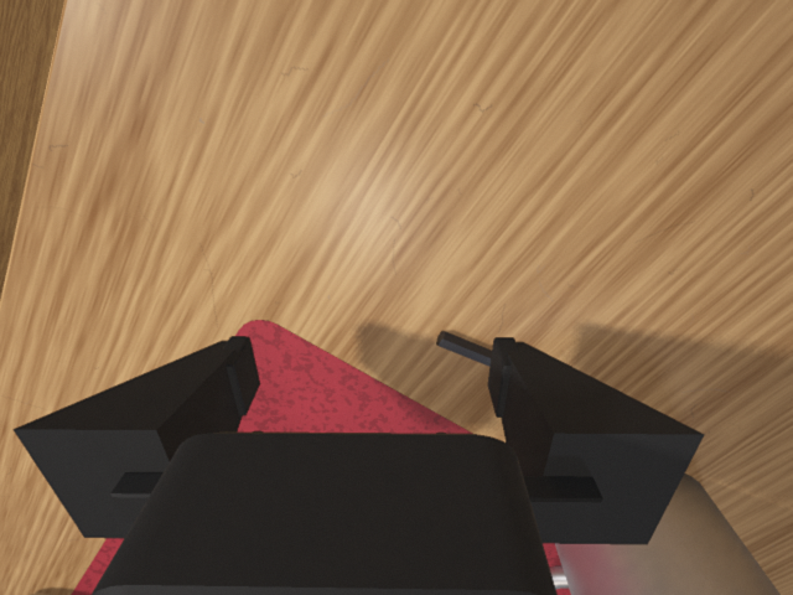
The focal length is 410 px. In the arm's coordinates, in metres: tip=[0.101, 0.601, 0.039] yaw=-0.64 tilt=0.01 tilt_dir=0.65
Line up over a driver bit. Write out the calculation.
Driver bit: pixel (464, 347)
Going straight down, the gripper lands at: (378, 308)
Offset right in the image: about 0.034 m
Offset up in the image: about -0.014 m
Image right, in the arm's axes = (cos(yaw), sin(yaw)) = (cos(-0.64), sin(-0.64)) = (0.802, -0.597)
Image up, in the arm's axes = (-sin(yaw), cos(yaw)) = (0.597, 0.802)
Move = offset right * image right + offset up * image up = 0.034 * (0.802, -0.597) + (-0.014) * (0.597, 0.802) = (0.019, -0.032) m
Goal = tip + move = (0.101, 0.601) + (0.019, -0.032) = (0.120, 0.569) m
Length of the move = sqrt(0.019^2 + (-0.032)^2) = 0.037 m
Lined up before moving (within 0.02 m)? 0.037 >= 0.02, so no
